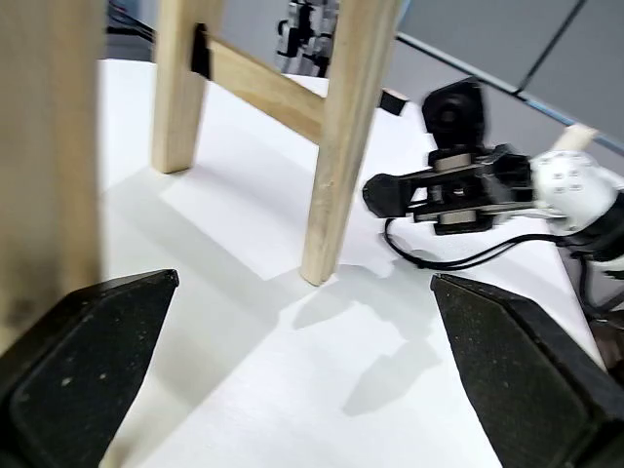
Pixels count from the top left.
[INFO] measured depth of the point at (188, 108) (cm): 25.8
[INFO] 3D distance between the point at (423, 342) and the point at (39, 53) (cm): 25.6
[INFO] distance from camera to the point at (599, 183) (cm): 24.7
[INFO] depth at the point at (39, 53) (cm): 6.0
